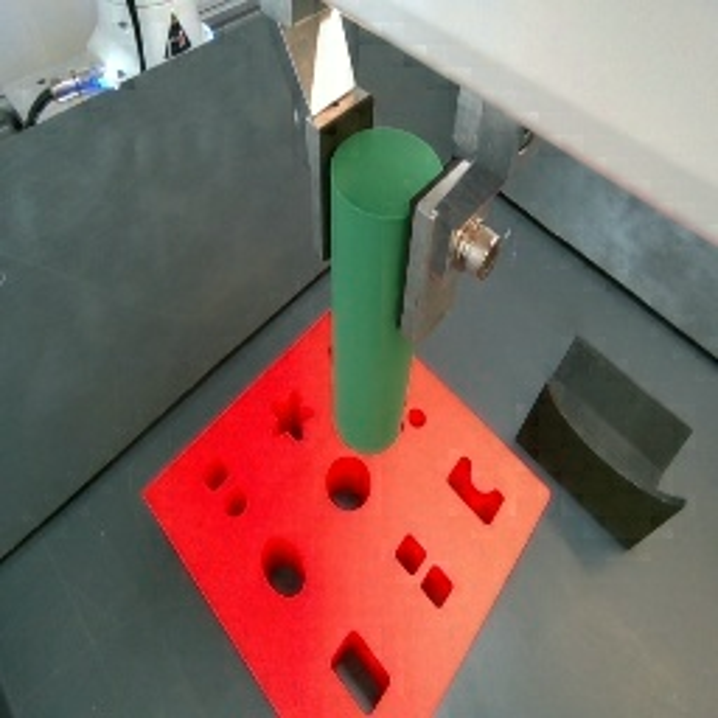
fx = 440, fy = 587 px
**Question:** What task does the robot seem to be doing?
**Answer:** Inserting a peg into a hole

**Question:** Looking at this photo, is the red block near (351, 534) or the green peg near (374, 281) farther from where the picture was taken?
**Answer:** Comparing the green peg near (374, 281) and the red block near (351, 534), the more distant object is the red block.

**Question:** Tell me the distance between point (23, 649) and point (107, 141). [cm]
**Answer:** The vector from point (23, 649) to point (107, 141) has a length of 30.9 centimetres.

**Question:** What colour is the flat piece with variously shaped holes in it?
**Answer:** Red

**Question:** Judging from the image, how far is the green peg near (374, 281) from the red block near (351, 534), in cm?
**Answer:** The segment joining the green peg near (374, 281) and the red block near (351, 534) has a length of 22.9 centimetres.

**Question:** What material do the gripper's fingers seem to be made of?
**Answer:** Metal

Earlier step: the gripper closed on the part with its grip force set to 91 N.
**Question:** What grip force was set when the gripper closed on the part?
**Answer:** 91 N

